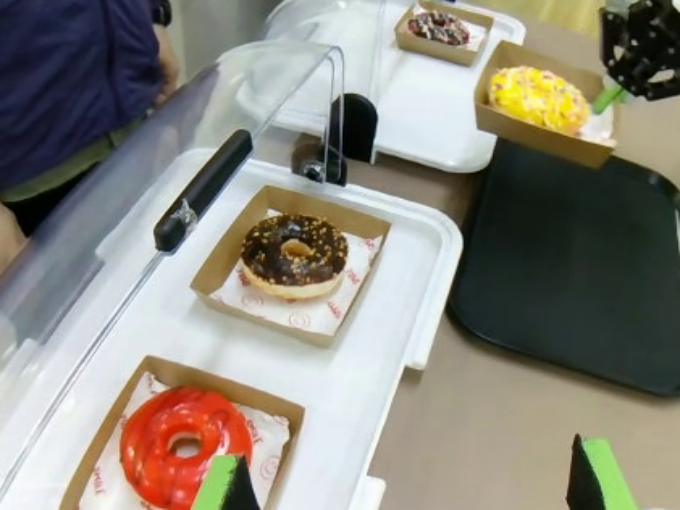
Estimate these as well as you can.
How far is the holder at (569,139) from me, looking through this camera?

47.5cm

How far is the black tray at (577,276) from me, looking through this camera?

55.0cm

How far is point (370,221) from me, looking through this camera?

54.7cm

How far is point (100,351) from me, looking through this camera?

44.9cm

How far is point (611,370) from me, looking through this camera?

47.6cm

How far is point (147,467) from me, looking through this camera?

35.4cm

